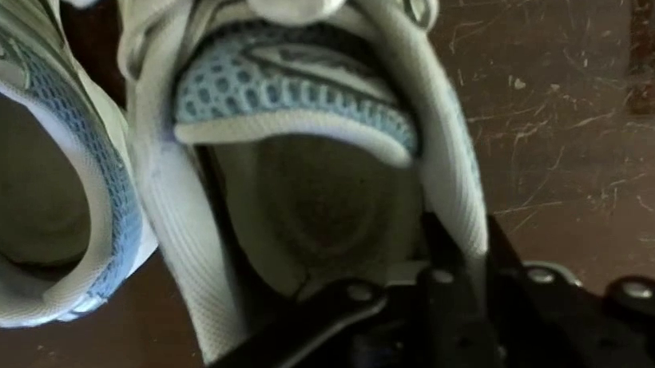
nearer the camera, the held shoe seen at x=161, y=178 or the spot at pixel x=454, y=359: spot at pixel x=454, y=359
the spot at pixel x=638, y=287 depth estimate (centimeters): 12
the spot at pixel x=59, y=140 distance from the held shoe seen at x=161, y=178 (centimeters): 12
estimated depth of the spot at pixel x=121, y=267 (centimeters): 25
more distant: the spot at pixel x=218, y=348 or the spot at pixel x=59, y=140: spot at pixel x=59, y=140
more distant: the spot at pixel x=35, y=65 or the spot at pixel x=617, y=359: spot at pixel x=35, y=65
